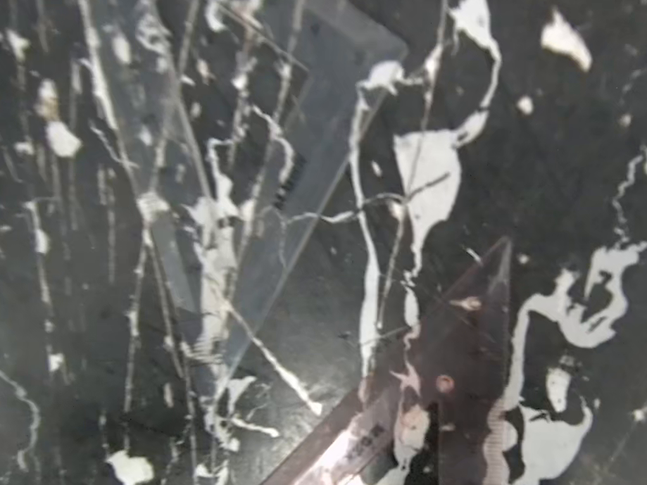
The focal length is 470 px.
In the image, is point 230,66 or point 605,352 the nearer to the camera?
point 605,352

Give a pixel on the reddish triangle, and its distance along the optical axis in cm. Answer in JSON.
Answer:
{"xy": [465, 418], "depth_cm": 10.2}

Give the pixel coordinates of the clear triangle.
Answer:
(333, 133)

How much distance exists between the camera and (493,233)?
0.320 ft

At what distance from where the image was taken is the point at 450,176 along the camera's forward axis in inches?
3.92

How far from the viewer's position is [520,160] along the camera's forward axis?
0.095m

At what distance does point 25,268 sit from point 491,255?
0.110 meters

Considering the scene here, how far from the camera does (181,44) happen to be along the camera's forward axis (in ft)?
0.377

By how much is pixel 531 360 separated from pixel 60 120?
0.116 m

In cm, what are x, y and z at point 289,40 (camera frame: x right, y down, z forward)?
(-0.5, -3.8, 10.8)

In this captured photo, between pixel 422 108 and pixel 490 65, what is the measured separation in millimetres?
15

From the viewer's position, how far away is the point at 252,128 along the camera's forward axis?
11.2 cm

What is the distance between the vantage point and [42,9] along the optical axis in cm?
12.3

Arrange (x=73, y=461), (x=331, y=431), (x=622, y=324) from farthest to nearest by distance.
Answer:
1. (x=73, y=461)
2. (x=331, y=431)
3. (x=622, y=324)

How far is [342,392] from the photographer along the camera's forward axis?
0.361 feet

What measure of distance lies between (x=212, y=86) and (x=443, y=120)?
0.050m

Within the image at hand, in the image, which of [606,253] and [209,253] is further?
[209,253]

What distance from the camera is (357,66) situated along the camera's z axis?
10.4 centimetres

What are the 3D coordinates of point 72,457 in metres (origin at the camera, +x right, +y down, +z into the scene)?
(-0.063, 0.053, 0.133)
